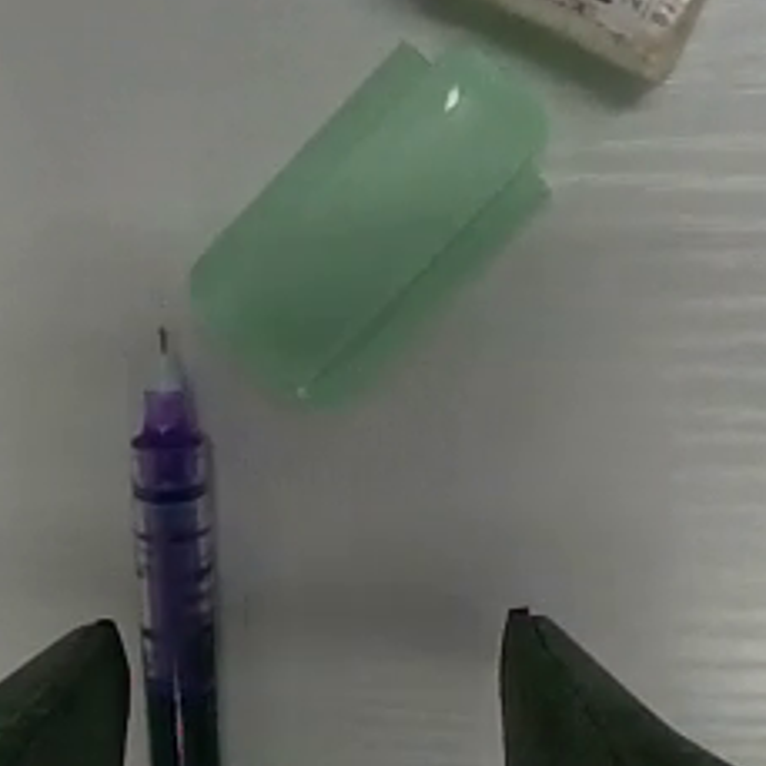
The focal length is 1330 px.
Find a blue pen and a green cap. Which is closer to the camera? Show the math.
Blue pen: at (168, 453), depth ≈ 16.7 cm
Green cap: at (393, 209), depth ≈ 14.6 cm
Comparison: 14.6 < 16.7
Closer: green cap
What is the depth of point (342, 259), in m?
0.149
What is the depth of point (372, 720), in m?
0.182
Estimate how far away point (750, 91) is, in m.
0.154
